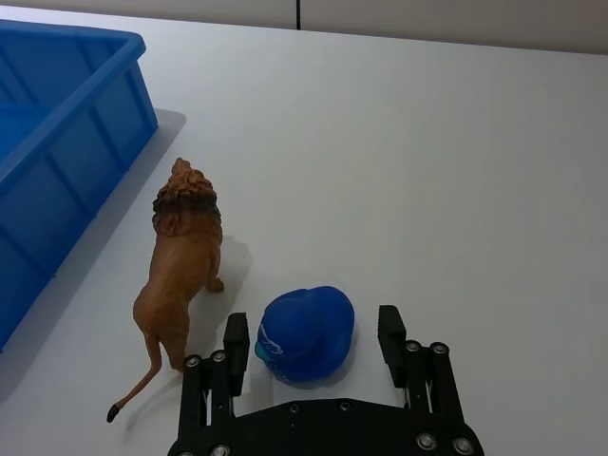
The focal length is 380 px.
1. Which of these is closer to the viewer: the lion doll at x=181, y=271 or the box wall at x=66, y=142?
lion doll
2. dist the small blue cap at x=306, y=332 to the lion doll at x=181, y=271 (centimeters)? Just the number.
6.5
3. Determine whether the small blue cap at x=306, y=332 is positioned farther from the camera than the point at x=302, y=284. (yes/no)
no
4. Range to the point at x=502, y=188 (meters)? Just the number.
0.271
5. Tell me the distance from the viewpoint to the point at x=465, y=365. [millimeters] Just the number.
193
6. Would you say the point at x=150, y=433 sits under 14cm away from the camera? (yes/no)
no
